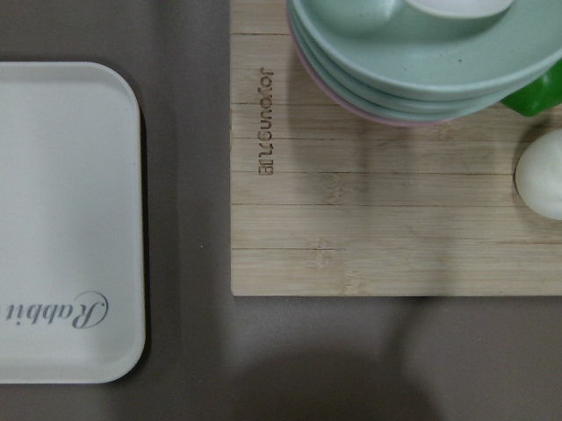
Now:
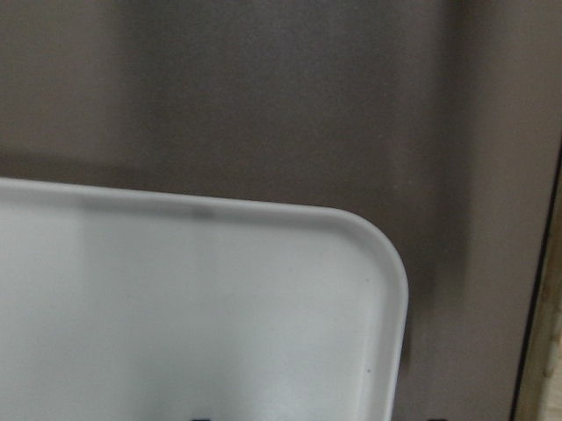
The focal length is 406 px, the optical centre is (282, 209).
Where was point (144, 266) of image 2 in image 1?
out of view
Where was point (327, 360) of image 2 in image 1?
[110, 160]
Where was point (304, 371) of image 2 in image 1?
[98, 168]
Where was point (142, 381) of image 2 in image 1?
[6, 180]
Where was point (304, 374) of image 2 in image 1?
[98, 170]
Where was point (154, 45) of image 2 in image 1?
out of view
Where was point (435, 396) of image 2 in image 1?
[180, 180]
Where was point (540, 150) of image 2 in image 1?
[219, 24]
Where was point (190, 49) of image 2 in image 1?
out of view
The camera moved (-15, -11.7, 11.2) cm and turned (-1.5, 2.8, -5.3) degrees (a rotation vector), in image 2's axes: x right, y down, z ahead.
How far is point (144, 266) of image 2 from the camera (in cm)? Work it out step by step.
Match in image 1: out of view, so can't triangulate
Estimated depth ≈ 16.0 cm
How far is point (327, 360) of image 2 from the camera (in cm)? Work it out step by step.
Match in image 1: (110, 160)
Lens distortion: small
Corrected for the turn = (110, 160) rotated by (1.5, -2.8, 5.3) degrees = (91, 131)
Parallax in x = 91 − 327 = -236 px
Pixels from centre = 91 − 282 = -191 px
Depth = (focal length × move right − pixels from centre × move ahead) / parallax = (406 × (-15) − (-191) × 11.2) / (-236) = (-6090 − (-2139.2)) / (-236) = -3950.8 / (-236) = 16.7 cm
